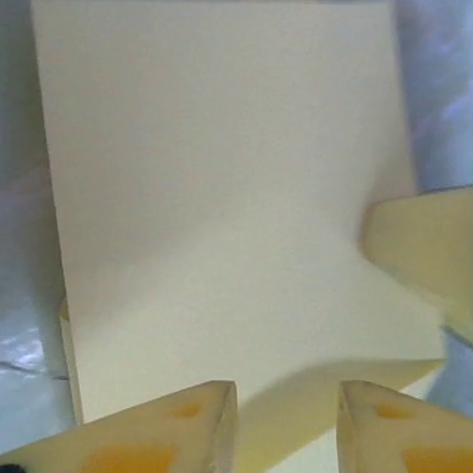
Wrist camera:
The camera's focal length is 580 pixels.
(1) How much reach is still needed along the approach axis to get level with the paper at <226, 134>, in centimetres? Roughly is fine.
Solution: Roughly 5 centimetres
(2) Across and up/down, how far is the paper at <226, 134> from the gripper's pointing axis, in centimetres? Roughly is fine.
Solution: 1 centimetre left; 2 centimetres up
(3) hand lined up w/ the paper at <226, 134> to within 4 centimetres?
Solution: Yes
